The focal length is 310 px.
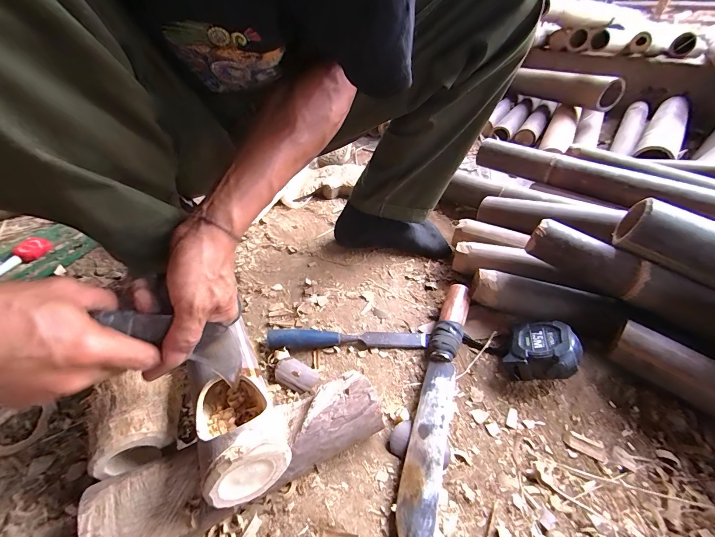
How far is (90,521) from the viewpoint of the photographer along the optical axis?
0.26m

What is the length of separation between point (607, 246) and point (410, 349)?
11.65 inches

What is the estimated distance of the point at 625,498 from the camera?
0.32 meters

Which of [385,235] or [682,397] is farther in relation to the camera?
[385,235]

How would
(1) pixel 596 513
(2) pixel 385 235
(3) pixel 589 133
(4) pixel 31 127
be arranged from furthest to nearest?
(3) pixel 589 133 → (2) pixel 385 235 → (1) pixel 596 513 → (4) pixel 31 127

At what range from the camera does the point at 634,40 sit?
3.067 feet

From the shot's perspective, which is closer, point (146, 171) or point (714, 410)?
point (146, 171)

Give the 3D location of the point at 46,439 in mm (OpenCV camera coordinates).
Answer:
(-352, 194, 356)

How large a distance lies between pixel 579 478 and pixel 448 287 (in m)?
0.29

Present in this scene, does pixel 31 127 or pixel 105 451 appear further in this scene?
pixel 105 451

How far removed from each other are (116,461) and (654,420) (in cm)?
59.3

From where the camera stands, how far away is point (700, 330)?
36.9cm

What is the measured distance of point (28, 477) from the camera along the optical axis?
0.33 meters

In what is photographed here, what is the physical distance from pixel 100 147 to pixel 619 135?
1263 mm

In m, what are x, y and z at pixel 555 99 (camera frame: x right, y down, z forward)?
(0.662, -0.565, 1.051)

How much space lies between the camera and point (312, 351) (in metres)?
0.44

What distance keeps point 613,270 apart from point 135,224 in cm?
52.7

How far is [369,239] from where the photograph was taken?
0.64m

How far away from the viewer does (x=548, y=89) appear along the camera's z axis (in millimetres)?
1082

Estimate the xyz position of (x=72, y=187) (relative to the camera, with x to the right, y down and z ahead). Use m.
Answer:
(-0.167, -0.048, 0.184)

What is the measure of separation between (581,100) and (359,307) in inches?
38.89

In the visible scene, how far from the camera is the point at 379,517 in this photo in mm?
303

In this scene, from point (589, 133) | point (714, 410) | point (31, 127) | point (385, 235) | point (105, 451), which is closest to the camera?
point (31, 127)
